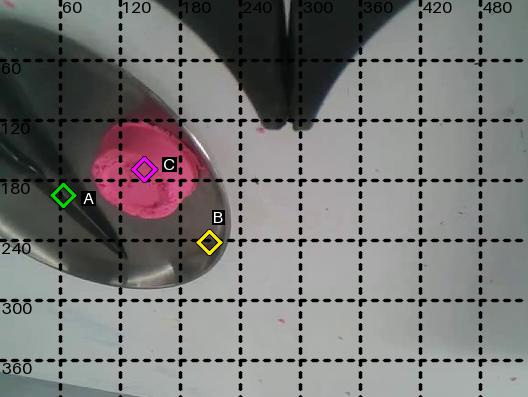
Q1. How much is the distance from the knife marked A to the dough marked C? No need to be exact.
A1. Approximately 128 millimeters.

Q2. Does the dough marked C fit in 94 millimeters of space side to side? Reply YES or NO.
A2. YES

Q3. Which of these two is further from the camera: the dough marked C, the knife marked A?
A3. It would be the knife.

